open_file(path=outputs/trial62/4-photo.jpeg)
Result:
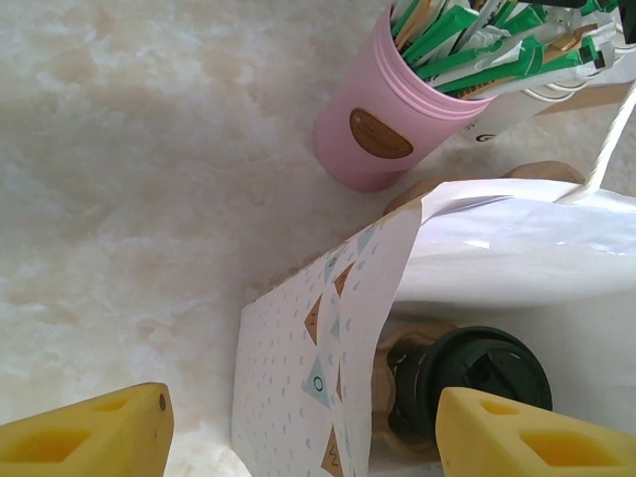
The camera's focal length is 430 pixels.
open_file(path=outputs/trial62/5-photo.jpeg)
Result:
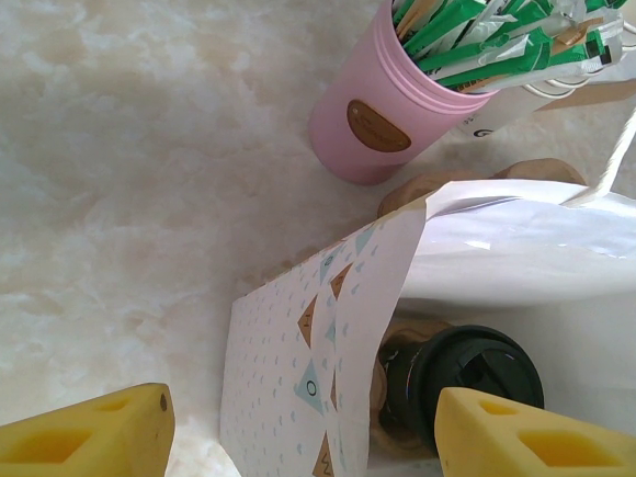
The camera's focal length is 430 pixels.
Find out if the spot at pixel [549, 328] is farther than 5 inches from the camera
Yep.
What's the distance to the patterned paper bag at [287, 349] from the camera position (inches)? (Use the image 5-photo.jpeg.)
That's 6.5 inches.
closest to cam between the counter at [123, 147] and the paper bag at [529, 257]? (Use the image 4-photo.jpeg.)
Closer: the paper bag
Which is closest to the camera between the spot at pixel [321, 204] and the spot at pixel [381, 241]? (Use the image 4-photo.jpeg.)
The spot at pixel [381, 241] is closer.
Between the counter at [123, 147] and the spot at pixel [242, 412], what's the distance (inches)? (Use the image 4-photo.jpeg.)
Around 9.6 inches.
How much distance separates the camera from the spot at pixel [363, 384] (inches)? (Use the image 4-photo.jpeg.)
4.1 inches from the camera.
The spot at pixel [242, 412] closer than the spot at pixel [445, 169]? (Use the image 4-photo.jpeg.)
Yep.
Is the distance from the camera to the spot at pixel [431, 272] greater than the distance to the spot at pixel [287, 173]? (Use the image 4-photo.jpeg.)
Nope.
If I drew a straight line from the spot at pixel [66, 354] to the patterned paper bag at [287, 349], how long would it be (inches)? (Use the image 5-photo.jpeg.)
I'd say 8.7 inches.
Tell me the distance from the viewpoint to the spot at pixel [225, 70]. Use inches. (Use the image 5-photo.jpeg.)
Roughly 16.1 inches from the viewpoint.
